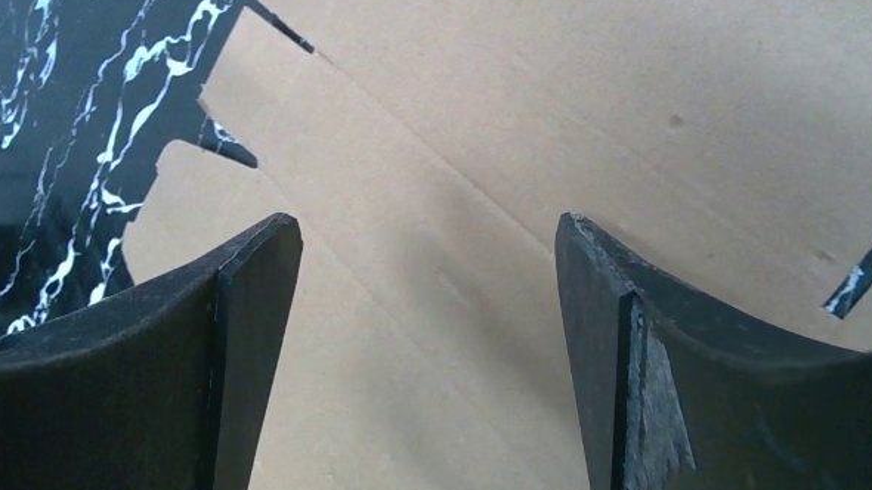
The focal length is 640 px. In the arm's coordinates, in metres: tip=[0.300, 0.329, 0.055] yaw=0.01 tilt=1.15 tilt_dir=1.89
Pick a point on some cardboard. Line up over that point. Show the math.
Cardboard: at (696, 21)
Spot straight below the gripper: (507, 234)
Offset right in the image ≈ 0.057 m
Offset up in the image ≈ 0.051 m
Image right, in the arm's axes = (cos(yaw), sin(yaw)) = (cos(0.01), sin(0.01)) = (1.000, 0.010)
Image up, in the arm's axes = (-sin(yaw), cos(yaw)) = (-0.010, 1.000)
Move = offset right · image right + offset up · image up = 0.057 · (1.000, 0.010) + 0.051 · (-0.010, 1.000) = (0.056, 0.052) m
New position = tip + move = (0.300, 0.329) + (0.056, 0.052) = (0.356, 0.381) m
Distance to move = √(0.056² + 0.052²) = 0.076 m
Lined up before moving (within 0.02 m)? 0.076 ≥ 0.02, so no
